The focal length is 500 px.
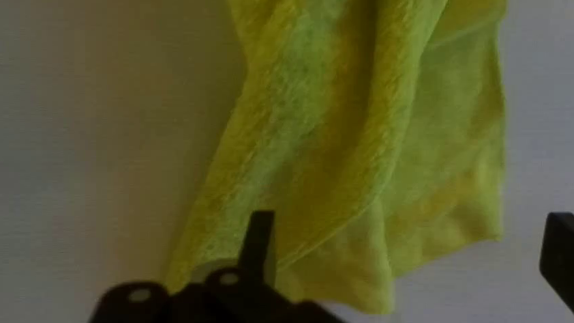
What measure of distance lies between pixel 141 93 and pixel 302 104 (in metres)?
0.063

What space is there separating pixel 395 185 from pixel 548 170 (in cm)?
11.2

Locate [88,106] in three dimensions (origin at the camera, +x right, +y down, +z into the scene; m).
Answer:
(-0.076, -0.021, 0.197)

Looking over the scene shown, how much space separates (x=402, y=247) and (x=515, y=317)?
0.167 meters

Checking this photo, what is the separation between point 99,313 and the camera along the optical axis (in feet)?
0.344

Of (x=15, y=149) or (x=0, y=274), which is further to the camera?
(x=0, y=274)

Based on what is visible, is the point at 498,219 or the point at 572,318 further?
the point at 572,318

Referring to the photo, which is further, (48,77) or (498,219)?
(498,219)

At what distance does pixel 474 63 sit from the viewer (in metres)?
0.238

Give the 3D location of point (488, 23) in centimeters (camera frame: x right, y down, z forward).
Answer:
(9.1, -6.3, 22.2)

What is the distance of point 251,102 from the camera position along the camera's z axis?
19.5 cm

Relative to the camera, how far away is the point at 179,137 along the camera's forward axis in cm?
21.6

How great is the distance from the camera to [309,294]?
0.970 ft

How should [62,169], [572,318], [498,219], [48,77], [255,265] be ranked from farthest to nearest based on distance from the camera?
[572,318], [498,219], [62,169], [48,77], [255,265]

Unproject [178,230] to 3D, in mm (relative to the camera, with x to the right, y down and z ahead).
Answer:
(-52, 33, 245)

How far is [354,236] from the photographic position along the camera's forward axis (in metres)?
0.267

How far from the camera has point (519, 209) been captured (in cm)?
31.8

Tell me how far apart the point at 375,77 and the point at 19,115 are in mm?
137

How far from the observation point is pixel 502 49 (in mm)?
240

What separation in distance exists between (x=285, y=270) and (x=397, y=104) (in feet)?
0.393

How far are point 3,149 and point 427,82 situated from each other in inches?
7.13

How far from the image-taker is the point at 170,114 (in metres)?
0.208

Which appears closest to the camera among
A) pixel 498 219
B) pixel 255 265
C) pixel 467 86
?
pixel 255 265
